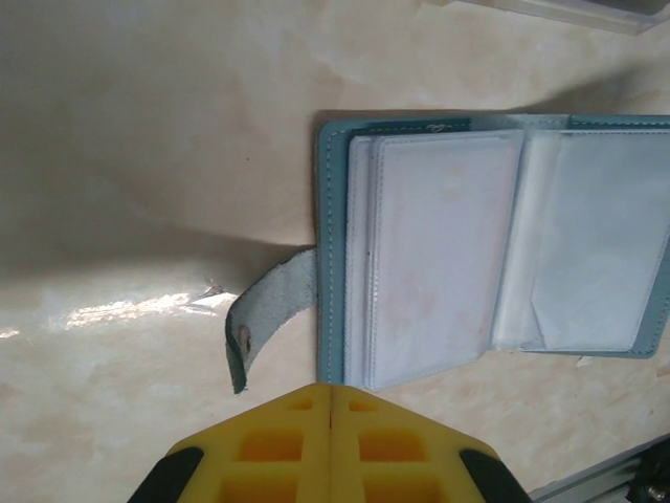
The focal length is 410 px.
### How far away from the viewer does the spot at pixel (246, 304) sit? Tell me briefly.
Roughly 0.110 m.

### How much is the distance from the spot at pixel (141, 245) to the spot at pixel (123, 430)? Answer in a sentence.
It comes to 0.065 m.

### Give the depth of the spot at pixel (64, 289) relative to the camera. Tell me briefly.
0.114 m.

